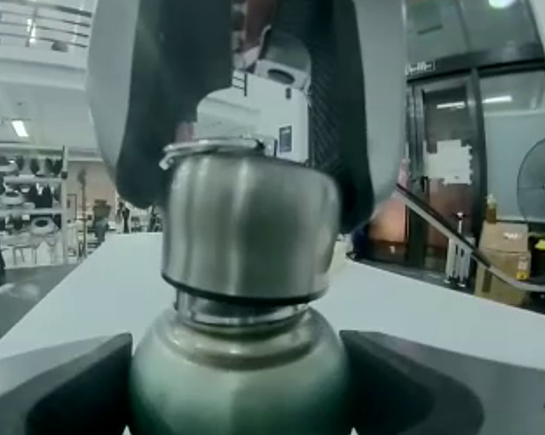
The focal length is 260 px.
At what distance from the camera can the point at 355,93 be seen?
0.225 feet

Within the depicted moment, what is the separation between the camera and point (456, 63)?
2.944 m

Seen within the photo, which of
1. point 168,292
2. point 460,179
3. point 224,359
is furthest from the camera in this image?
point 460,179

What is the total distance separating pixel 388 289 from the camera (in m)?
0.425

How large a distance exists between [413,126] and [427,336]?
4.001 meters

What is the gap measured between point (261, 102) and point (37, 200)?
3.851 metres

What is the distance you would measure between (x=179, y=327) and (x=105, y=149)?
0.053 meters

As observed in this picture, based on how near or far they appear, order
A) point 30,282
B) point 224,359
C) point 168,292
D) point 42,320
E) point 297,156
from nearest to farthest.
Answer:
point 224,359 < point 42,320 < point 168,292 < point 30,282 < point 297,156

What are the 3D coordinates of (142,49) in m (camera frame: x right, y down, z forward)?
(-0.036, -0.048, 0.061)

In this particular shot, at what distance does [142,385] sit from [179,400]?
1.6 cm

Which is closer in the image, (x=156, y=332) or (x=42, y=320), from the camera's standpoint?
(x=156, y=332)

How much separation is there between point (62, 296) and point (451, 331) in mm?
514

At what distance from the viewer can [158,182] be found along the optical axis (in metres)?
0.065

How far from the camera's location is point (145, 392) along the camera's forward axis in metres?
0.064

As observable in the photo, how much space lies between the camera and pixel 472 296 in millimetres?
365

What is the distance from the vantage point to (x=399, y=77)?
0.232 feet

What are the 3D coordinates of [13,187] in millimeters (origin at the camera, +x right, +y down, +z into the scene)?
(-3207, -363, 2345)

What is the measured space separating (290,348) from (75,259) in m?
4.063

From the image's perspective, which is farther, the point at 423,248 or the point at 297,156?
the point at 297,156

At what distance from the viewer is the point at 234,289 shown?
59mm

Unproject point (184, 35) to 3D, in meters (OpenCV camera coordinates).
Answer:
(-0.032, -0.069, 0.083)

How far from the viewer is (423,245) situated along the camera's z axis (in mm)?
3438

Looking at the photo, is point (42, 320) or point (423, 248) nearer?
point (42, 320)
